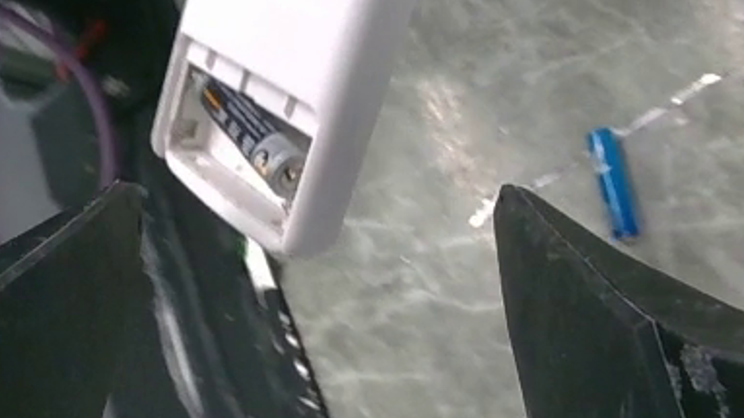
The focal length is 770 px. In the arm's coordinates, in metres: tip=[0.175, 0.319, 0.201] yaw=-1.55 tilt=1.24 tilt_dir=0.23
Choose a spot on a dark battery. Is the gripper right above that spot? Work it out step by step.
Dark battery: at (243, 121)
Going straight down, the gripper lands at: (315, 203)
Gap right in the image: about -0.013 m
Gap up in the image: about 0.016 m
Image right, in the arm's axes = (cos(yaw), sin(yaw)) = (cos(-1.55), sin(-1.55)) = (0.021, -1.000)
Image up, in the arm's axes = (-sin(yaw), cos(yaw)) = (1.000, 0.021)
Move = gap right * image right + gap up * image up = -0.013 * (0.021, -1.000) + 0.016 * (1.000, 0.021) = (0.016, 0.013) m
New position = tip + move = (0.175, 0.319) + (0.016, 0.013) = (0.191, 0.332) m
Distance to move = sqrt(0.016^2 + 0.013^2) = 0.021 m
Lined up (within 0.02 m)? 0.021 >= 0.02, so no
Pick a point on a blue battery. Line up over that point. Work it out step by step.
Blue battery: at (603, 140)
Going straight down, the gripper lands at: (315, 203)
Gap right in the image: about 0.018 m
Gap up in the image: about 0.051 m
Image right, in the arm's axes = (cos(yaw), sin(yaw)) = (cos(-1.55), sin(-1.55)) = (0.021, -1.000)
Image up, in the arm's axes = (-sin(yaw), cos(yaw)) = (1.000, 0.021)
Move = gap right * image right + gap up * image up = 0.018 * (0.021, -1.000) + 0.051 * (1.000, 0.021) = (0.051, -0.017) m
New position = tip + move = (0.175, 0.319) + (0.051, -0.017) = (0.226, 0.302) m
Distance to move = sqrt(0.051^2 + (-0.017)^2) = 0.054 m
Lined up before moving (within 0.02 m)? 0.054 >= 0.02, so no
